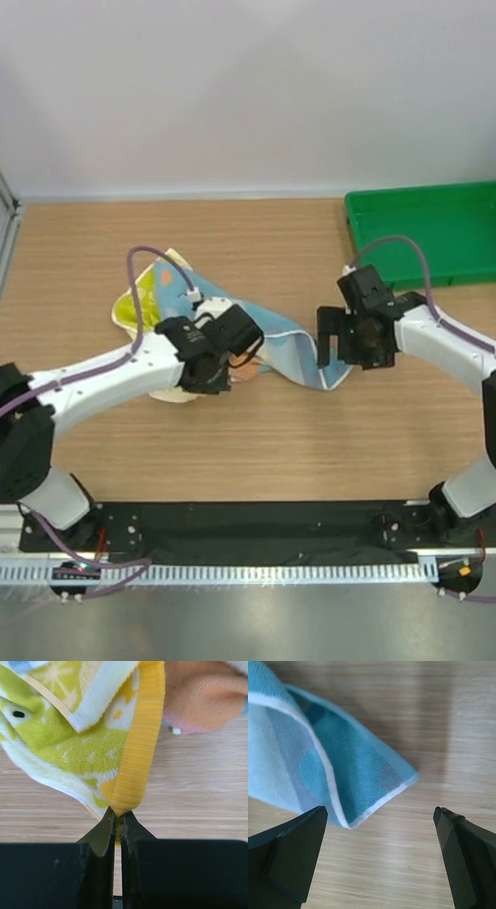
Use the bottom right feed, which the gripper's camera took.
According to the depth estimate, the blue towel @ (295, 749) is 6.0 inches from the camera.
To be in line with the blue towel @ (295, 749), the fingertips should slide 2.5 inches left.
